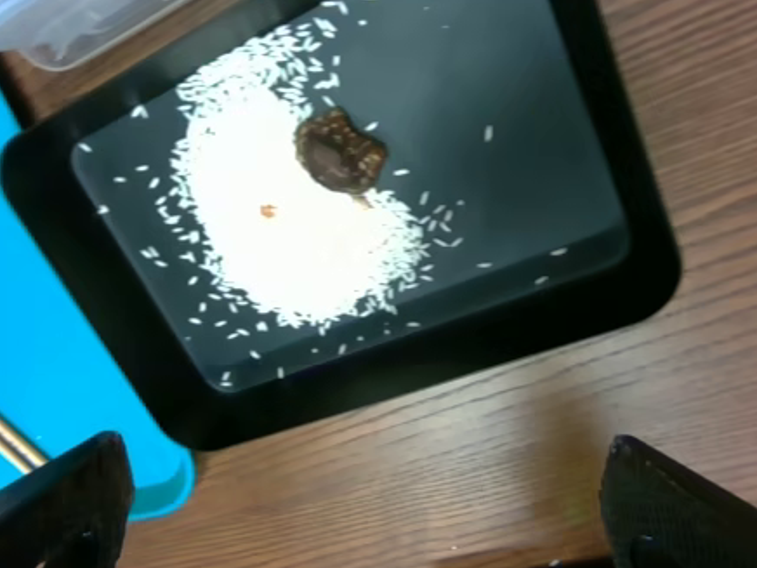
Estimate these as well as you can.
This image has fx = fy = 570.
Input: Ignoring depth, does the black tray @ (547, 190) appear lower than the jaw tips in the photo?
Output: no
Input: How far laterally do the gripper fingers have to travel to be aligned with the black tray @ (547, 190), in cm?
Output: right 8.5 centimeters
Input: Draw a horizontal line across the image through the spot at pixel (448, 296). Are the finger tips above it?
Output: no
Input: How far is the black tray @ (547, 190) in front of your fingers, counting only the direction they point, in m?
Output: 0.182 meters
